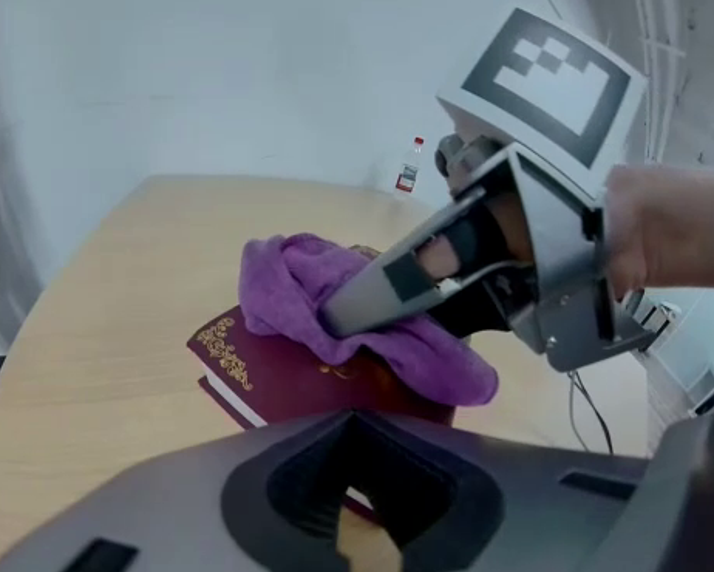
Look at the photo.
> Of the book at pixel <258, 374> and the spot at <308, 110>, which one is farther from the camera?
the spot at <308, 110>
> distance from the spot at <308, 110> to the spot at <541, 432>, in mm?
891 millimetres
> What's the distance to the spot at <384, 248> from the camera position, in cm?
43.1 centimetres
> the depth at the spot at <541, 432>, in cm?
17.4 centimetres
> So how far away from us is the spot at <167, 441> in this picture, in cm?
10.0 centimetres
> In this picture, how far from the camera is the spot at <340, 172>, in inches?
31.6 inches
